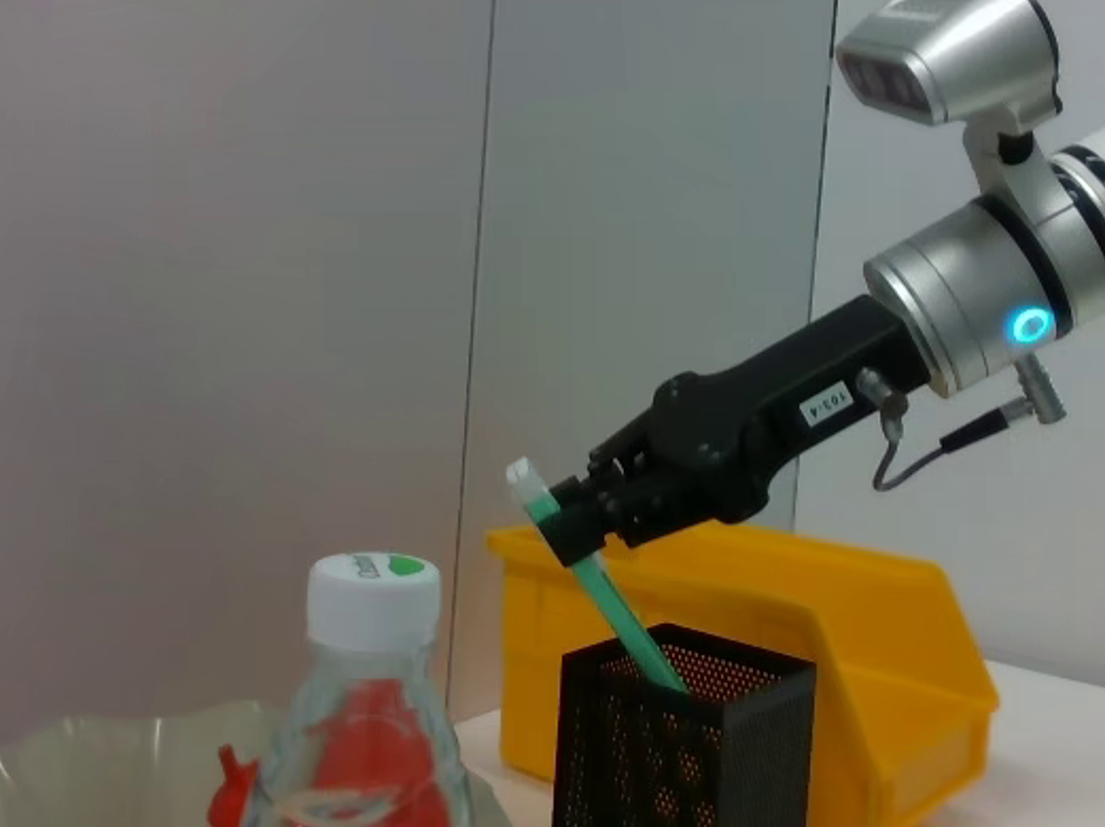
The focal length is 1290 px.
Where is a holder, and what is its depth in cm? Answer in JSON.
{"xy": [679, 745], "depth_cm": 45.4}
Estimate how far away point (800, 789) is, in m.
0.495
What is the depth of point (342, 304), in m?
0.620
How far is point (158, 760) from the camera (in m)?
0.530
